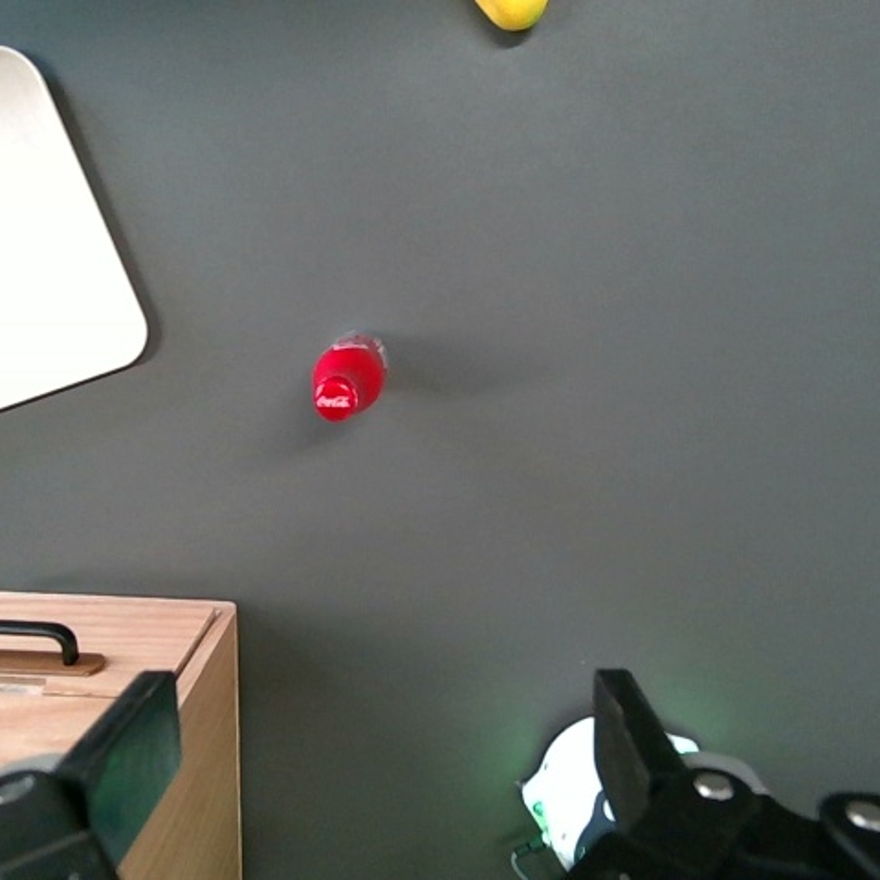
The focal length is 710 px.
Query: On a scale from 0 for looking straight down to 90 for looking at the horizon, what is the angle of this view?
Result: 15°
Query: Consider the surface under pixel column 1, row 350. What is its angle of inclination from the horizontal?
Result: 1°
